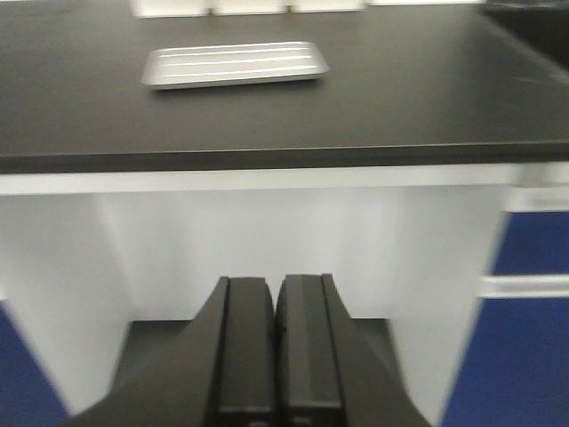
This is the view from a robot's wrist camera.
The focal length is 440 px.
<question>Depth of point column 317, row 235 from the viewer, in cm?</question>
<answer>~101.6 cm</answer>
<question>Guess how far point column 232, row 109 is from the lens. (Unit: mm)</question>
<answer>~535 mm</answer>
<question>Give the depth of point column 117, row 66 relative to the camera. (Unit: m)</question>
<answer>~0.676 m</answer>
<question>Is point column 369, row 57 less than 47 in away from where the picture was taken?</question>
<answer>yep</answer>
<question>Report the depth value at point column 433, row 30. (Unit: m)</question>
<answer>~0.763 m</answer>
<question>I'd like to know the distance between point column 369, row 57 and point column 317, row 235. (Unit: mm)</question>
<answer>~464 mm</answer>
